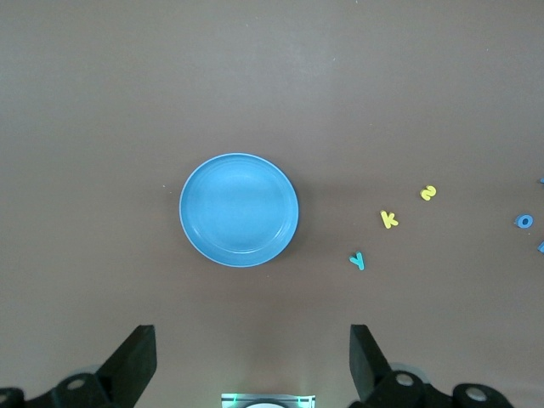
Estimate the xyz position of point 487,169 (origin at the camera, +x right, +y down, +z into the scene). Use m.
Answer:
(0.360, -0.064, 0.552)

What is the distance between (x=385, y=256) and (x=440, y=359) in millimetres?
259

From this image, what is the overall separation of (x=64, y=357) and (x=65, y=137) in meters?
0.44

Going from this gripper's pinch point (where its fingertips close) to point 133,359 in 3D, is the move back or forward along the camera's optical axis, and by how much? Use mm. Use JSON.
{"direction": "back", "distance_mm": 39}

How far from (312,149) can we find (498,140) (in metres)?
0.31

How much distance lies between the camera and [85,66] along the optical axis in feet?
1.69

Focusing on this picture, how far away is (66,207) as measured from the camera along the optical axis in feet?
1.89

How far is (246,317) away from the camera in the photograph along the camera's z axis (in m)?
0.63

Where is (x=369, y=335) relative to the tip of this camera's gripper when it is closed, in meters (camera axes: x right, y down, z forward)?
(0.049, -0.010, -0.029)

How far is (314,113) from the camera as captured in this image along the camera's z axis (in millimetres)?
531

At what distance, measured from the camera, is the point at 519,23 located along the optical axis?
19.50 inches

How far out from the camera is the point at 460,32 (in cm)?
49.8

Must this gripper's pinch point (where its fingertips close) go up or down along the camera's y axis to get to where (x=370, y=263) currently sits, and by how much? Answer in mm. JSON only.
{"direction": "down", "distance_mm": 38}

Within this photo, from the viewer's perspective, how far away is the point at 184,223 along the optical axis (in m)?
0.55

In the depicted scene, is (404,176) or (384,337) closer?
(404,176)

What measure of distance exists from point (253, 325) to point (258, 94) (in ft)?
1.39

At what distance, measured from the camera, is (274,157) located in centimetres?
54.9

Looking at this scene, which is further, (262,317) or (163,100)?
(262,317)

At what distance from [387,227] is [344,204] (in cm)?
8.6

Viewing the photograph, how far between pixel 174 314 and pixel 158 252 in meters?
0.13

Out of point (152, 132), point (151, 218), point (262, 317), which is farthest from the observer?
point (262, 317)

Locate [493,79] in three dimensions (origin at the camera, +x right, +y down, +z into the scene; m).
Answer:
(0.345, -0.202, 0.515)

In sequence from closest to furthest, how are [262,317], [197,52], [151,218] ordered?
[197,52]
[151,218]
[262,317]

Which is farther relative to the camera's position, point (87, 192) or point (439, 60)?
point (87, 192)

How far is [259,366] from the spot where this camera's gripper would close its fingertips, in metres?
0.56

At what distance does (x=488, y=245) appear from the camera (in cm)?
58.7

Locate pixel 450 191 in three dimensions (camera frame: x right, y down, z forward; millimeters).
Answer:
(302, -28, 562)
